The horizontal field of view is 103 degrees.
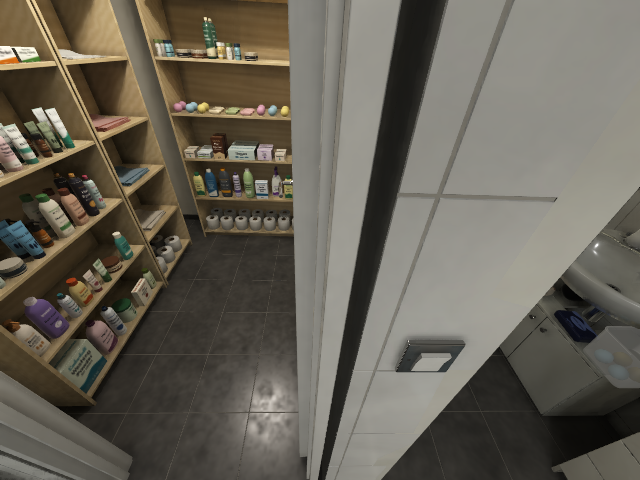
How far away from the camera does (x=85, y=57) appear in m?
1.238

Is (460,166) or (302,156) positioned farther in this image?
(302,156)

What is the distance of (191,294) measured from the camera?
187.0cm

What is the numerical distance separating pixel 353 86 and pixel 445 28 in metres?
0.063

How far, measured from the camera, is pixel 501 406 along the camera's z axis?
53.66 inches

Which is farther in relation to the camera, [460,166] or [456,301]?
[456,301]

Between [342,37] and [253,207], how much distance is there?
8.156 feet

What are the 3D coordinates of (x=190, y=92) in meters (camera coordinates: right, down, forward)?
(-0.993, -1.131, 1.941)

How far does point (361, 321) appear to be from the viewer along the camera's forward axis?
0.368m

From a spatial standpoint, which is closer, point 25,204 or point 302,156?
point 302,156

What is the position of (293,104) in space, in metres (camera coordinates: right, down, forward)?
(-0.029, -0.148, 0.277)

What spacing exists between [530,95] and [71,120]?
1.723m

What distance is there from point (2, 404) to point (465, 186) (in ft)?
3.613

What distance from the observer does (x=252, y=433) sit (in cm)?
122.3

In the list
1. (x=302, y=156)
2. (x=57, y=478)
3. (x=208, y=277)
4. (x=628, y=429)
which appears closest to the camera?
(x=302, y=156)

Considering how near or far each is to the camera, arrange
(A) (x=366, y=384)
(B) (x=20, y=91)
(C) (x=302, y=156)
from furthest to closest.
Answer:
1. (B) (x=20, y=91)
2. (A) (x=366, y=384)
3. (C) (x=302, y=156)

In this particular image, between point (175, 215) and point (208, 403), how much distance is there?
1.460m

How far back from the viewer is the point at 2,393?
0.638m

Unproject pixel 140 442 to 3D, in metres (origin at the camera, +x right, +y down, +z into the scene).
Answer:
(-0.835, 0.942, 1.178)

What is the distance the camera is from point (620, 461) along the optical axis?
0.898 m

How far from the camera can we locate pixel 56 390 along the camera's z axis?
1169mm

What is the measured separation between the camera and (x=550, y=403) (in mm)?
1274

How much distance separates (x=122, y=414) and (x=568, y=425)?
7.440 ft
